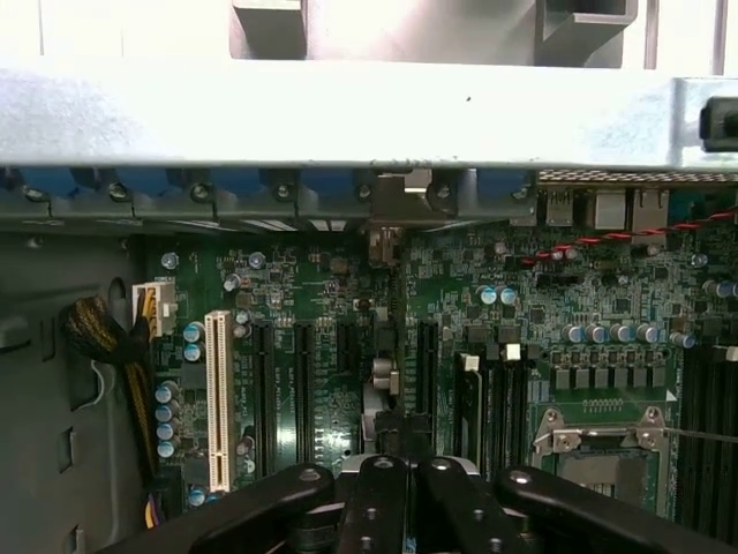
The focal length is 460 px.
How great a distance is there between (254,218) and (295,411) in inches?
5.17

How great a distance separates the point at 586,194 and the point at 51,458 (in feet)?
0.785

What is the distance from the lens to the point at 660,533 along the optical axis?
7.7 centimetres

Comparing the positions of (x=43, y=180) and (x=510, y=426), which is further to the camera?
(x=510, y=426)

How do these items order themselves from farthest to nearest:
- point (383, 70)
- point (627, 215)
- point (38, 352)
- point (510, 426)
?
1. point (510, 426)
2. point (627, 215)
3. point (38, 352)
4. point (383, 70)

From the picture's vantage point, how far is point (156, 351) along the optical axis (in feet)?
0.724

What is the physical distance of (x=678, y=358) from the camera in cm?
23.9

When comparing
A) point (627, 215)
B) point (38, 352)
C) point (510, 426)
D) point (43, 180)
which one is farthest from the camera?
point (510, 426)

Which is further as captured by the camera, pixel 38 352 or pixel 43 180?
pixel 38 352

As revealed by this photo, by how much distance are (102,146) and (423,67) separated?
0.053 m

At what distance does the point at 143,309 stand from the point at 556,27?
0.234 m

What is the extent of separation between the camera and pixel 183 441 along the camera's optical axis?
223 millimetres

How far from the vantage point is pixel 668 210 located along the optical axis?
0.734ft

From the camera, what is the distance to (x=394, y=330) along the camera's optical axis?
0.221 m

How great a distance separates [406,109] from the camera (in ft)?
0.244

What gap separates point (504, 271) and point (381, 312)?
0.216 ft

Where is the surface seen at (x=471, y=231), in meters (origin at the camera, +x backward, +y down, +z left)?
(-0.227, -0.026, -0.052)

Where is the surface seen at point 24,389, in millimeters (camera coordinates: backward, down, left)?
(-143, 34, 109)

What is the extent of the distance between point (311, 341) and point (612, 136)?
0.549 ft

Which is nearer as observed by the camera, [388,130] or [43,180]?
[388,130]

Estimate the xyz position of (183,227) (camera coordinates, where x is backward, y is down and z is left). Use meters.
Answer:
(-0.163, -0.020, 0.066)

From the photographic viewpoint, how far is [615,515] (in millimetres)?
83

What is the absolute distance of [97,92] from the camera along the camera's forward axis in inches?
2.77
